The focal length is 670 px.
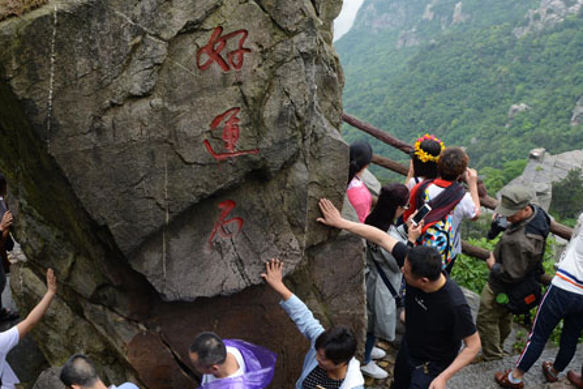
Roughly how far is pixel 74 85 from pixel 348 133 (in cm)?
3943

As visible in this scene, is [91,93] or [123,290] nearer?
[91,93]

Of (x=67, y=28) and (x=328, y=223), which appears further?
(x=328, y=223)

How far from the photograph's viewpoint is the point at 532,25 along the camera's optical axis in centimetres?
7255

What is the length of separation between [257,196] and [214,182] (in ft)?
1.34

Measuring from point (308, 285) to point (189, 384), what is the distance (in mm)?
1135

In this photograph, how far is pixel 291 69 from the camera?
454 cm

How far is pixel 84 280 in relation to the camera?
15.6 ft

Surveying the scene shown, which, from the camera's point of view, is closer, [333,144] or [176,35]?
[176,35]

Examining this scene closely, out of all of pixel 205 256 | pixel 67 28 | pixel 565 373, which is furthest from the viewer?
pixel 565 373

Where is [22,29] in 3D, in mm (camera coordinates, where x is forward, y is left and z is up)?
(3792, 1563, 958)

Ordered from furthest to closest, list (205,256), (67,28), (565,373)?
1. (565,373)
2. (205,256)
3. (67,28)

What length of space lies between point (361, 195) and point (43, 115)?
2.72 meters

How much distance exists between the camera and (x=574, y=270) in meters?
4.99

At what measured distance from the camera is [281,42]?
449 centimetres

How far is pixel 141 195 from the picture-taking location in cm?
419

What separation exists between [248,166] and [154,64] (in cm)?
92

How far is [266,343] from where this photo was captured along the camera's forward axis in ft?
16.2

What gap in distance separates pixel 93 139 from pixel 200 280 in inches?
47.3

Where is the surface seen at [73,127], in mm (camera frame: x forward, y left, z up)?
(3951, 1314, 405)

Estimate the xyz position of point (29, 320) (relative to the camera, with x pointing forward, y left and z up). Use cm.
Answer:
(431, 173, -83)

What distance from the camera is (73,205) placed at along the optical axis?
4290mm

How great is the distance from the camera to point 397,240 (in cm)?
455
